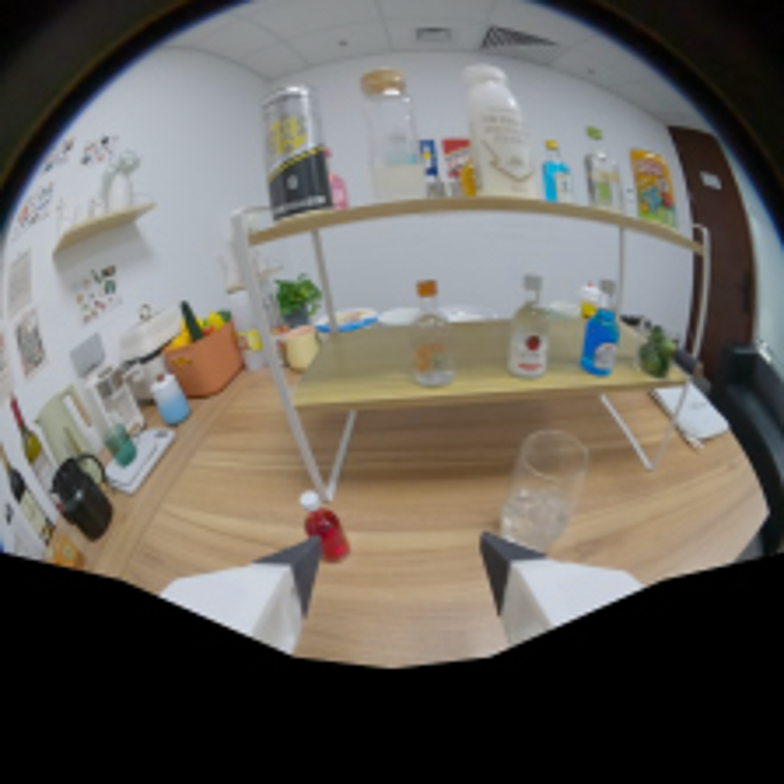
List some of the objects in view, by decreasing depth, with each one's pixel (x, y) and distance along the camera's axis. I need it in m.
- green potted plant: [299, 299], 1.369 m
- orange basket: [208, 365], 0.641 m
- blue bottle: [169, 400], 0.560 m
- two-tier wooden shelf rack: [369, 369], 0.340 m
- small red bottle: [320, 523], 0.275 m
- clear drinking glass: [551, 467], 0.265 m
- clear glass liquor bottle: [432, 337], 0.261 m
- clear glass liquor bottle: [530, 330], 0.253 m
- blue bottle: [558, 187], 0.250 m
- blue bottle: [600, 330], 0.246 m

